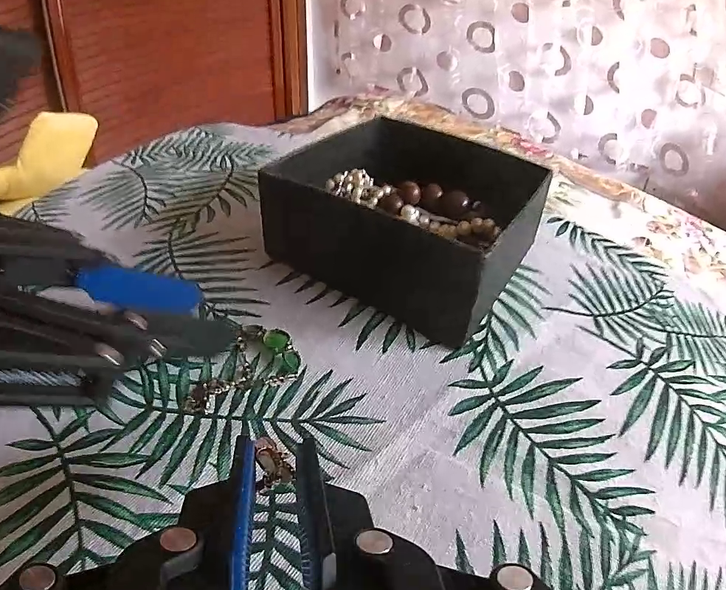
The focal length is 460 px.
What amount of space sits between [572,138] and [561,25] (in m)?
0.509

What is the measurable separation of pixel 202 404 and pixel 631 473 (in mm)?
193

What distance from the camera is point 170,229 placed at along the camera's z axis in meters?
0.285

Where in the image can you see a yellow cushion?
[35,161]

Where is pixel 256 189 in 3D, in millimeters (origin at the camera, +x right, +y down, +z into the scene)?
(-78, -81, 332)

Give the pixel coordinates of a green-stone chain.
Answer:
(271, 352)

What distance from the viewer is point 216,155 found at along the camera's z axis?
1.275 ft

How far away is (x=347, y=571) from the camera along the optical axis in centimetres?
7.0

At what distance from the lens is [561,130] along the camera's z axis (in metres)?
1.816

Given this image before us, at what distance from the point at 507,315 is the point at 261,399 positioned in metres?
0.137

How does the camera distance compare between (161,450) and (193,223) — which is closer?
(161,450)

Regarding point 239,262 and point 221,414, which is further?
point 239,262

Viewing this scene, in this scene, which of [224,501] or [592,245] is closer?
[224,501]

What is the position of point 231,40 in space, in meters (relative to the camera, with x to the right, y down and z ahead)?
(-0.321, -0.706, 1.064)

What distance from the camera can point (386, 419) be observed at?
18.1 centimetres

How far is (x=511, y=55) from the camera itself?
173.4cm

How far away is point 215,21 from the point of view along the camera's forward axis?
0.982m

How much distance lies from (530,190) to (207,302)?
0.202m

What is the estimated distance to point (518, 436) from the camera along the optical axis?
178 mm

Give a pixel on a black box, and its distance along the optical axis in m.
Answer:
(396, 242), 0.200 m
